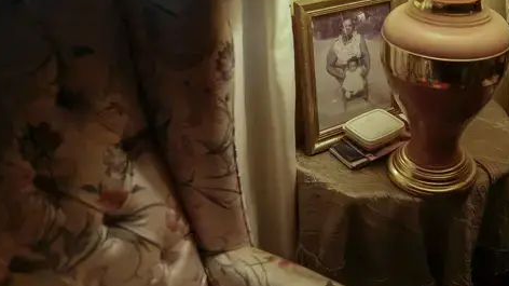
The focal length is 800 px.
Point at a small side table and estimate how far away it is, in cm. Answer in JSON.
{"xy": [415, 227], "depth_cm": 136.3}
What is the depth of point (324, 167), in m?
1.400
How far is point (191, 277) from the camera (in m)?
1.177
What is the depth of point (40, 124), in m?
1.034
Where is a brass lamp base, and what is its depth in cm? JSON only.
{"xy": [440, 80], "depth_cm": 121.0}
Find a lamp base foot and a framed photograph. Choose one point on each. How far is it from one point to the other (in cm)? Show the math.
Lamp base foot: pixel (429, 176), depth ≈ 134.2 cm
Framed photograph: pixel (341, 60), depth ≈ 140.5 cm
Difference across the image ≈ 24.6 cm
Depth difference = 140.5 - 134.2 = 6.3 cm
Distance = sqrt(difference across the image^2 + depth difference^2) = sqrt(24.6^2 + 6.3^2) = 25.4 cm
